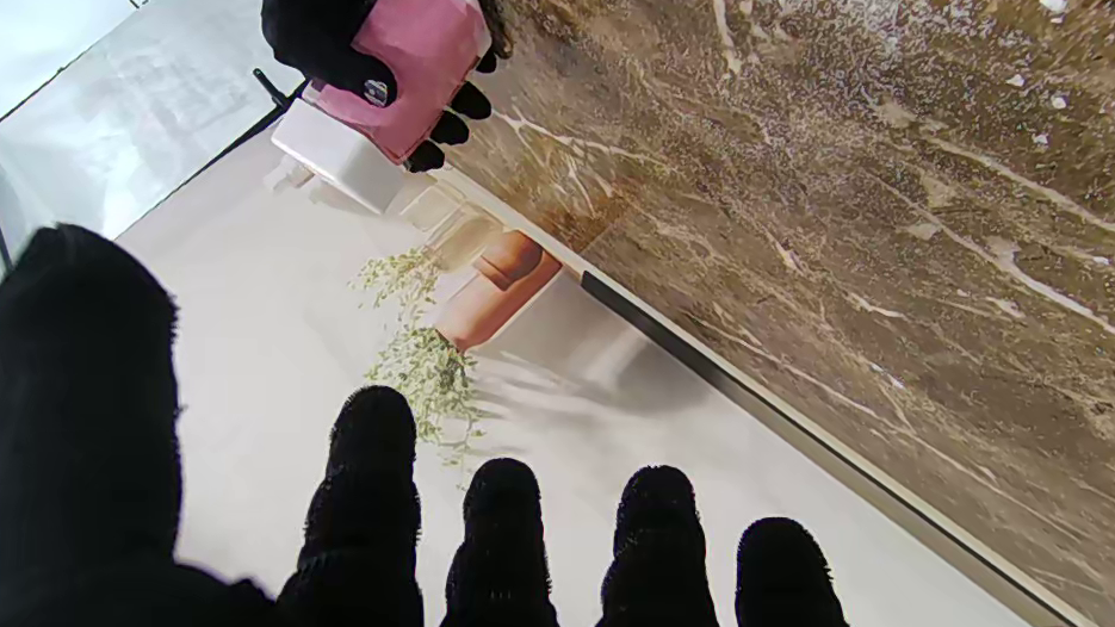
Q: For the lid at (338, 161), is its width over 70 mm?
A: No
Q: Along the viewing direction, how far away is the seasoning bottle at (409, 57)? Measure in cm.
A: Its depth is about 37.3 cm.
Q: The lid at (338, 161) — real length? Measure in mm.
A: It's about 79 mm long.
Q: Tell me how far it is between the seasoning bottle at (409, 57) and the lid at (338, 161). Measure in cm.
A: Looks like 7.2 cm.
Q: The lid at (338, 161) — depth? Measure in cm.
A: Approximately 37.6 cm.
